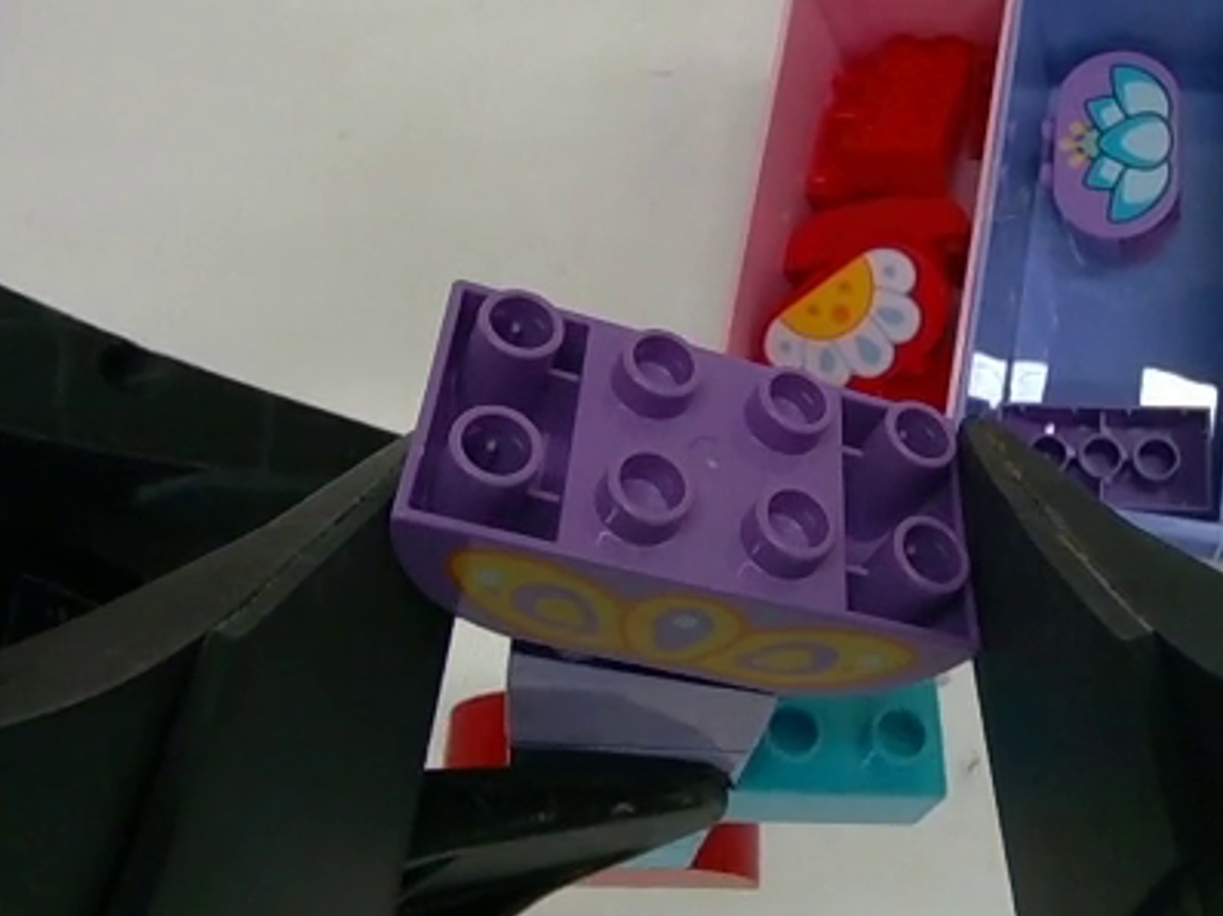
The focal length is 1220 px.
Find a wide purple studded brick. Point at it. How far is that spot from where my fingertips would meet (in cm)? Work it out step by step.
Where the fingertips would meet: pixel (709, 448), depth ≈ 14.9 cm
Wide purple studded brick: pixel (619, 496), depth ≈ 11.7 cm
Forward = object depth - fingertip depth = 11.7 - 14.9 = -3.2 cm
Right of the fingertips ≈ -0.8 cm
Down from the fingertips ≈ 0.1 cm
Straight-line distance = sqrt(forward^2 + right^2 + down^2) = sqrt((-3.2)^2 + (-0.8)^2 + 0.1^2) = 3.3 cm
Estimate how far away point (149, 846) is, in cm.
7.1
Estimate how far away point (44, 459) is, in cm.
14.5
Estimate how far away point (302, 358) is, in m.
0.505
